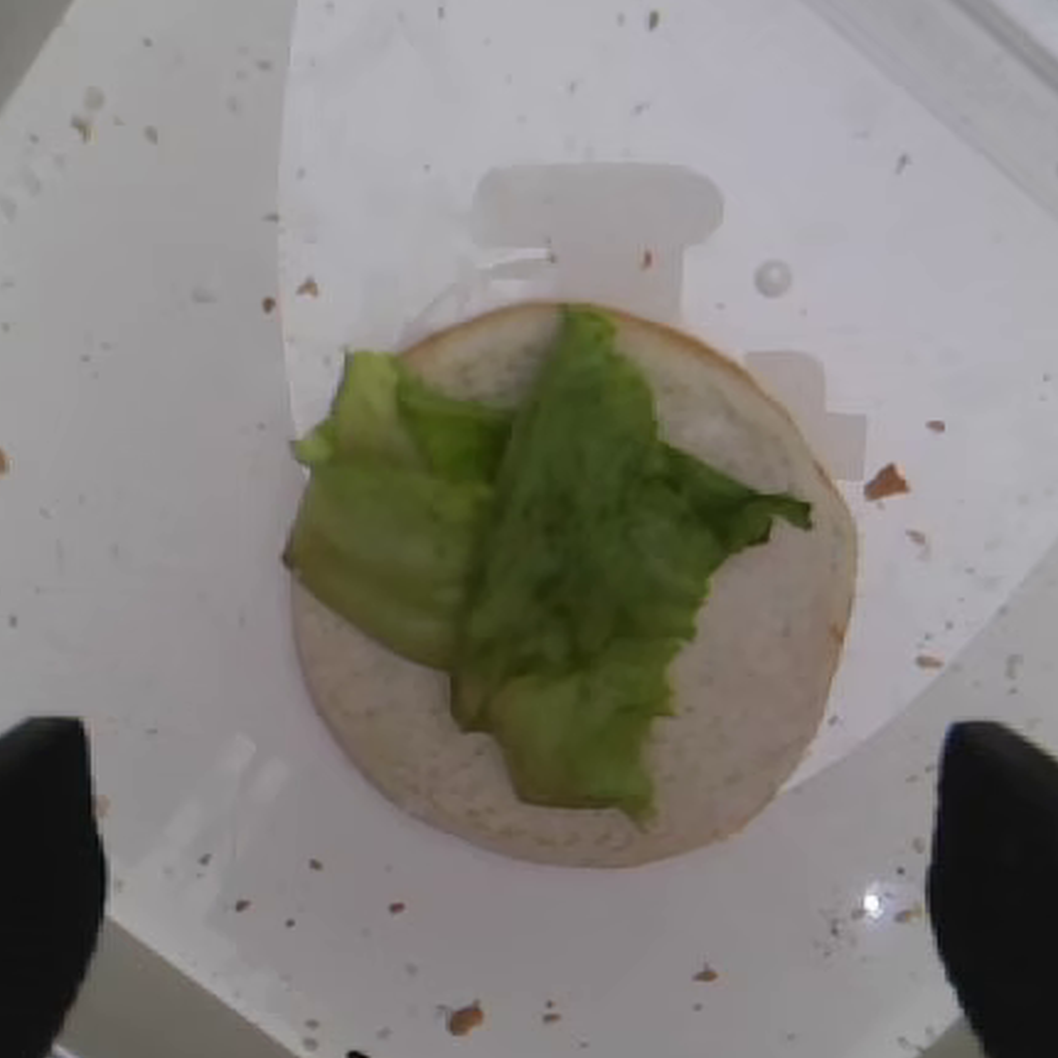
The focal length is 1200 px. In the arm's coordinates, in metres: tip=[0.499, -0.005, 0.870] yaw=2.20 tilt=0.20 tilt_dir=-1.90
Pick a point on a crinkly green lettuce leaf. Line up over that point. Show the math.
Crinkly green lettuce leaf: at (525, 557)
Going straight down, the gripper lands at: (564, 599)
Offset right in the picture ~ -0.006 m
Offset up in the picture ~ 0.007 m
Picture right, in the arm's axes = (cos(yaw), sin(yaw)) = (cos(2.20), sin(2.20)) = (-0.589, 0.808)
Picture up, in the arm's axes = (-sin(yaw), cos(yaw)) = (-0.808, -0.589)
Move = offset right * picture right + offset up * picture up = -0.006 * (-0.589, 0.808) + 0.007 * (-0.808, -0.589) = (-0.002, -0.009) m
Target = tip + move = (0.499, -0.005) + (-0.002, -0.009) = (0.497, -0.014) m
Length of the move = sqrt((-0.002)**2 + (-0.009)**2) = 0.009 m
Lined up before moving (within 0.02 m)? 0.009 < 0.02, so yes
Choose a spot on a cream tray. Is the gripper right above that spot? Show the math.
Cream tray: at (45, 372)
Going straight down, the gripper lands at: (564, 599)
Offset right in the picture ~ -0.092 m
Offset up in the picture ~ 0.031 m
Picture right, in the arm's axes = (cos(yaw), sin(yaw)) = (cos(2.20), sin(2.20)) = (-0.589, 0.808)
Picture up, in the arm's axes = (-sin(yaw), cos(yaw)) = (-0.808, -0.589)
Move = offset right * picture right + offset up * picture up = -0.092 * (-0.589, 0.808) + 0.031 * (-0.808, -0.589) = (0.029, -0.093) m
Target = tip + move = (0.499, -0.005) + (0.029, -0.093) = (0.528, -0.098) m
Length of the move = sqrt(0.029**2 + (-0.093)**2) = 0.097 m
Lined up (within 0.02 m)? 0.097 >= 0.02, so no
